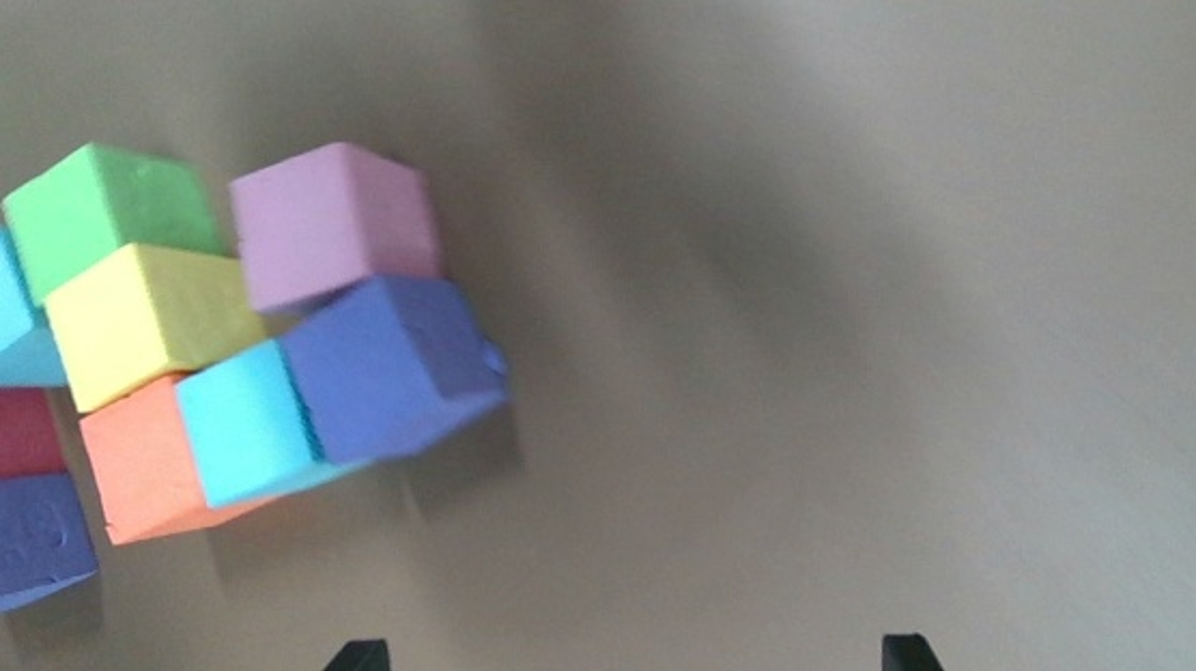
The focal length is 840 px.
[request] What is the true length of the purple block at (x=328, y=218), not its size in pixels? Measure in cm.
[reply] 8.5
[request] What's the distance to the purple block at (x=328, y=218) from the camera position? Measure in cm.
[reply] 34.8
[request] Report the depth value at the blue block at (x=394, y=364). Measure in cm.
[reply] 33.2
